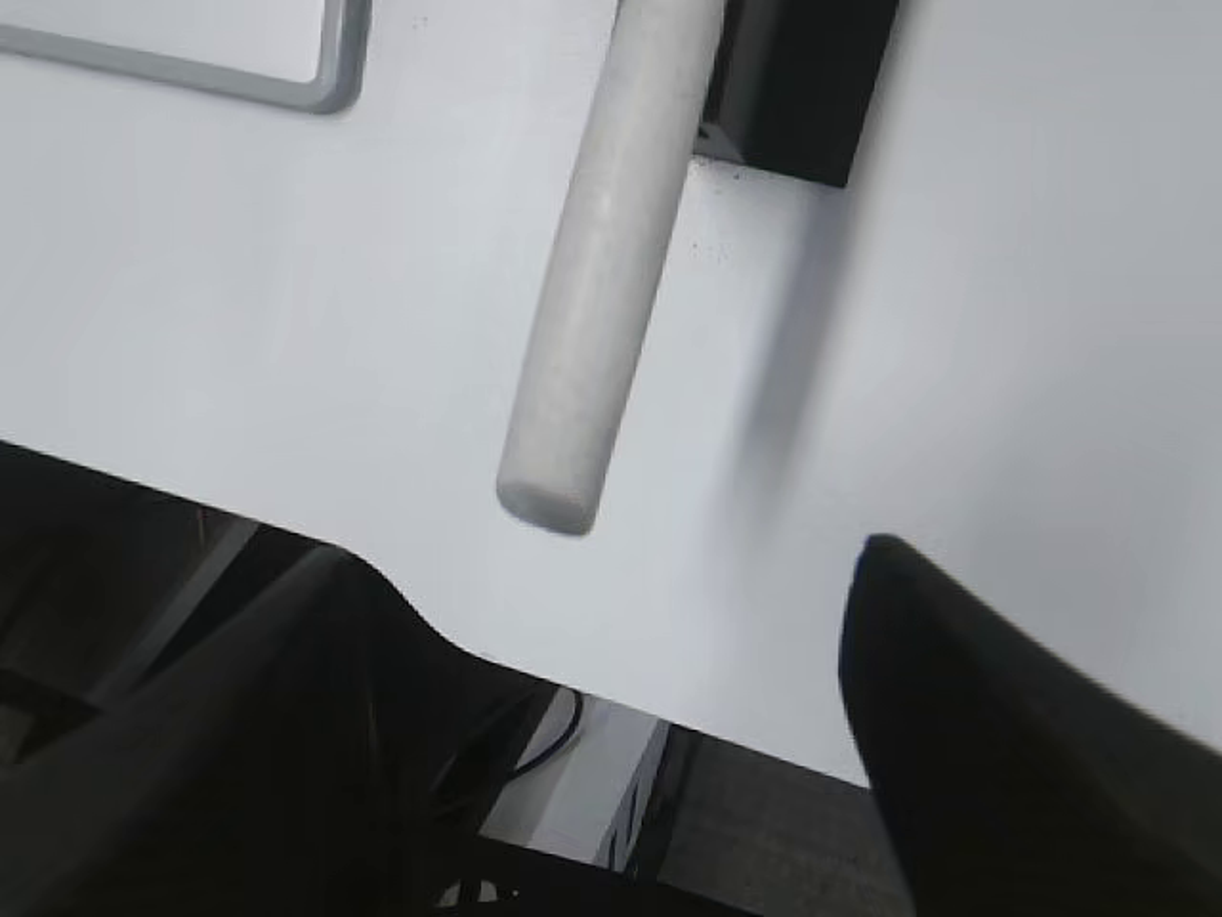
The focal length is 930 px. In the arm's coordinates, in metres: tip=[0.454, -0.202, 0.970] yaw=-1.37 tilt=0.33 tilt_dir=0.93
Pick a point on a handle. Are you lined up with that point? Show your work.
Handle: pixel (621, 209)
Where the gripper would land: (727, 395)
Error right in the picture: about -0.006 m
Error up in the picture: about 0.053 m
Picture right, in the arm's axes = (cos(yaw), sin(yaw)) = (cos(-1.37), sin(-1.37)) = (0.199, -0.980)
Picture up, in the arm's axes = (-sin(yaw), cos(yaw)) = (0.980, 0.199)
Move = error right * picture right + error up * picture up = -0.006 * (0.199, -0.980) + 0.053 * (0.980, 0.199) = (0.051, 0.016) m
New position = tip + move = (0.454, -0.202) + (0.051, 0.016) = (0.505, -0.186) m
Length of the move = sqrt(0.051^2 + 0.016^2) = 0.053 m
Lined up (within 0.02 m)? 0.053 >= 0.02, so no
